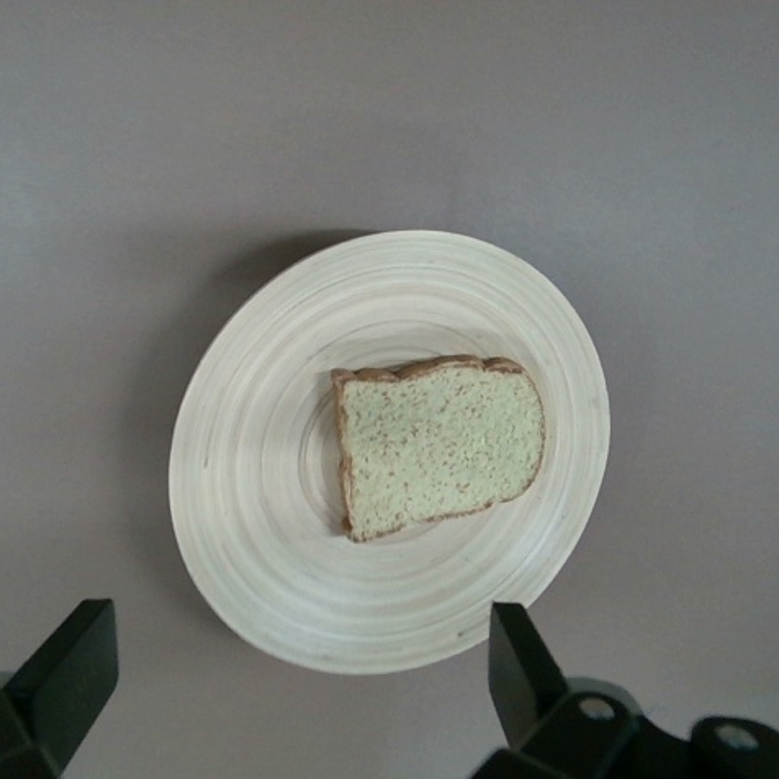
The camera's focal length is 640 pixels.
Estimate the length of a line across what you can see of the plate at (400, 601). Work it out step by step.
True span ≈ 30.0 cm
Edges: (203, 593), (573, 310)
Span in the image = √((573 - 203)² + (593 - 310)²) = 466 px
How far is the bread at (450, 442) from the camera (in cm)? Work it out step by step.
True span ≈ 14.3 cm
Edges: (341, 456), (544, 431)
Span in the image = √((544 - 341)² + (456 - 431)²) = 205 px
Depth = focal length × true span / span in the image = 640 × 14.3 / 205 = 44.6 cm
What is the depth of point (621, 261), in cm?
47.4
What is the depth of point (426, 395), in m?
0.415
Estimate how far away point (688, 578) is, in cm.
57.8
